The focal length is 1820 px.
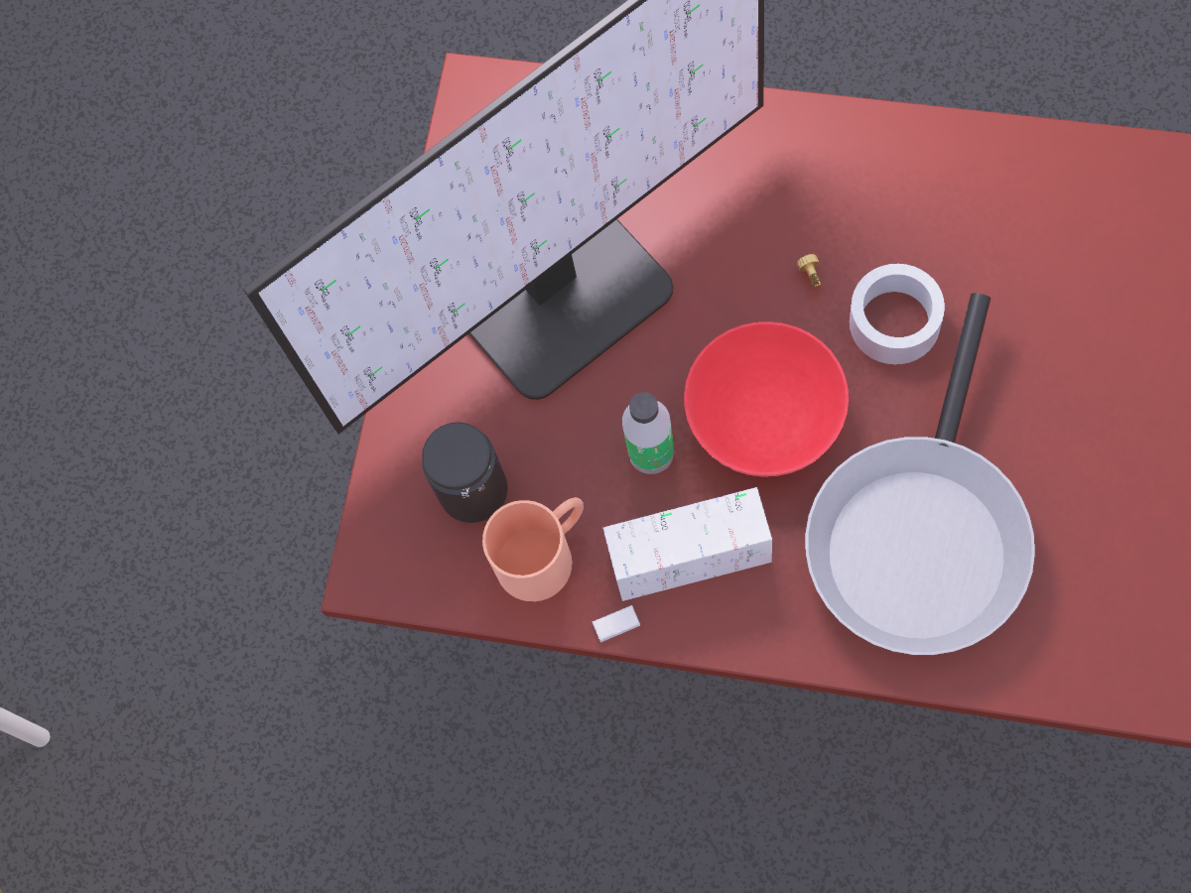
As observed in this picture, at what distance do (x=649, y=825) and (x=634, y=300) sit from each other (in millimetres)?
862

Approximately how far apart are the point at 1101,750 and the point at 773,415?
87.1 centimetres

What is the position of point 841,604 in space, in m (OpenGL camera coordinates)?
(0.261, -0.168, -1.931)

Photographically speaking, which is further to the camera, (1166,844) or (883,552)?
(1166,844)

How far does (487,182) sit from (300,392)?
1.156 m

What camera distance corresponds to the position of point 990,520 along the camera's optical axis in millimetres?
1964

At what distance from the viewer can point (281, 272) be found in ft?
5.318

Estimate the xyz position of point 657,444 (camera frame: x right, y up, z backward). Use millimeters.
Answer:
(66, 3, -1929)

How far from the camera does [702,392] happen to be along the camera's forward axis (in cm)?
201.3

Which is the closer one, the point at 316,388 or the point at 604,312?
the point at 316,388

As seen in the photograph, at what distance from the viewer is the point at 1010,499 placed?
1.936 m

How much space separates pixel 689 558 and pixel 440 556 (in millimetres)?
294

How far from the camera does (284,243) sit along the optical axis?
2922mm

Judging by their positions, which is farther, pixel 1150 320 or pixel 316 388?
pixel 1150 320

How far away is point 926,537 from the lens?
1.963 m

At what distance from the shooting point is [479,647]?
105.42 inches

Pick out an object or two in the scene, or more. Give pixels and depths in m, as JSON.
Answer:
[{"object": "monitor", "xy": [520, 214], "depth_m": 1.850}, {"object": "jar", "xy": [464, 472], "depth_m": 1.899}]

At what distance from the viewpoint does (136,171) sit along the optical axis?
9.805 ft
